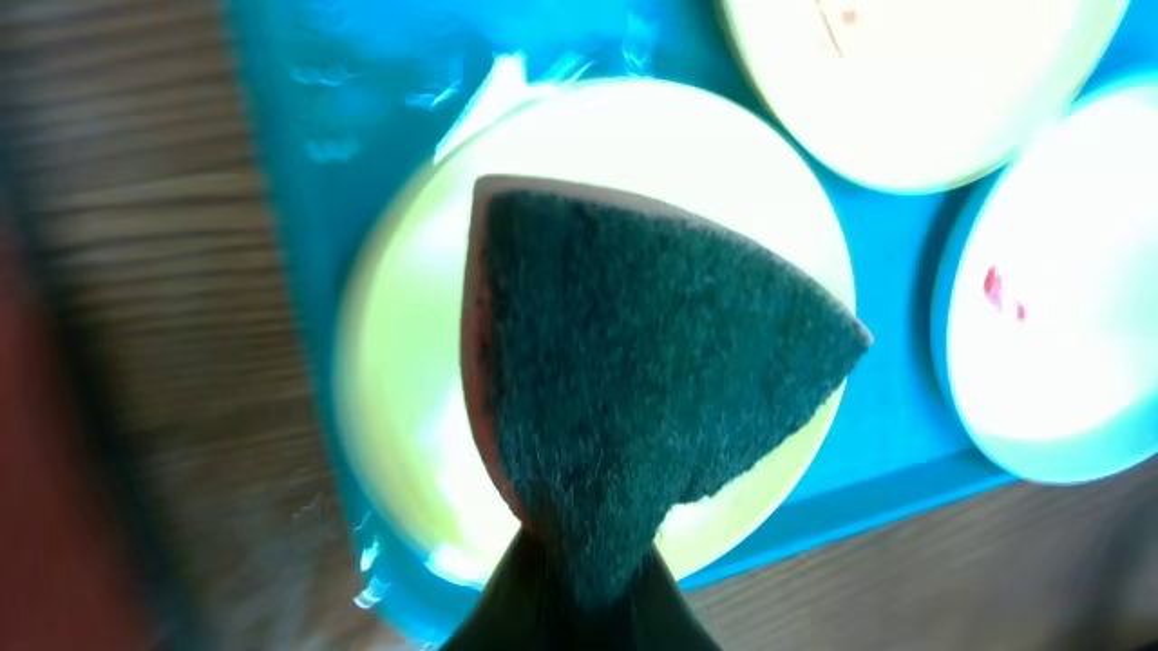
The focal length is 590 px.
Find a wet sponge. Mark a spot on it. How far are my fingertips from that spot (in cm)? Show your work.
Where the fingertips would meet: pixel (575, 534), depth: about 9.5 cm
Wet sponge: pixel (673, 351), depth: about 6.7 cm
Ahead = object depth - fingertip depth = 6.7 - 9.5 = -2.8 cm
Right of the fingertips: about 1.2 cm
Down from the fingertips: about -3.1 cm
Straight-line distance = sqrt(ahead^2 + right^2 + down^2) = sqrt((-2.8)^2 + 1.2^2 + (-3.1)^2) = 4.3 cm
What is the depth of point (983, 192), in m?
0.249
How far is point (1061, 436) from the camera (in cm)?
31.4
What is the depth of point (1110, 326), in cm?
30.5
